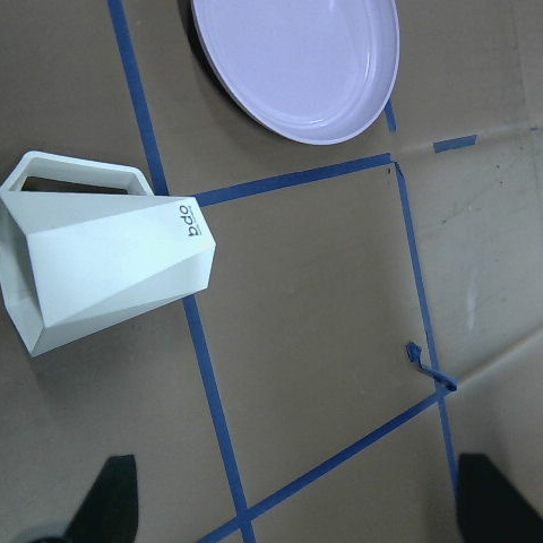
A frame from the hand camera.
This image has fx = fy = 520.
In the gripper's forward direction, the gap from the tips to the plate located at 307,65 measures 28.8 cm.
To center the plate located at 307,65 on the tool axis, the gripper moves 2.7 cm right and 19.8 cm up.
